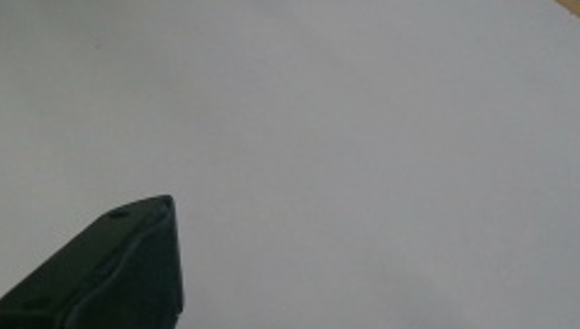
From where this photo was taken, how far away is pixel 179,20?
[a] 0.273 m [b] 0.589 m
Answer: a
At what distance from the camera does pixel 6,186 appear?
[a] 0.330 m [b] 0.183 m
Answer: b
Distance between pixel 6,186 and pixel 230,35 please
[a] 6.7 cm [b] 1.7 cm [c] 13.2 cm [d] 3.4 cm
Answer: c
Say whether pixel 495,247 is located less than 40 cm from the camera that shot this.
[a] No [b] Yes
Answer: b
